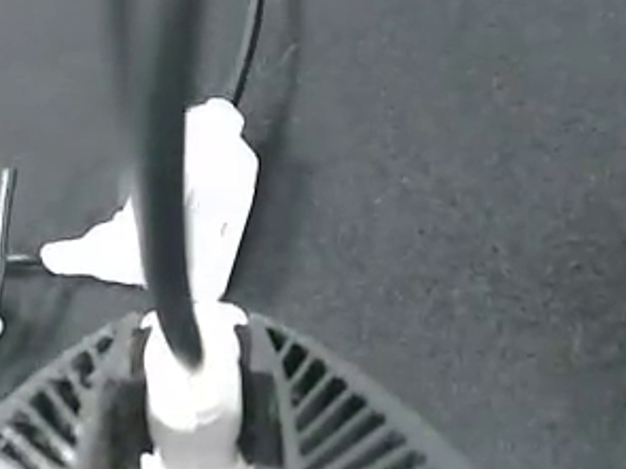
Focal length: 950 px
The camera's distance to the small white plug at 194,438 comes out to 120 millimetres.
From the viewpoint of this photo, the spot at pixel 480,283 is 228 millimetres away.
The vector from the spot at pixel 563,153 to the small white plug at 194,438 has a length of 147 millimetres.
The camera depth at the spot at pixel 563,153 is 237 millimetres.
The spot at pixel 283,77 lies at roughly 287 millimetres from the camera.
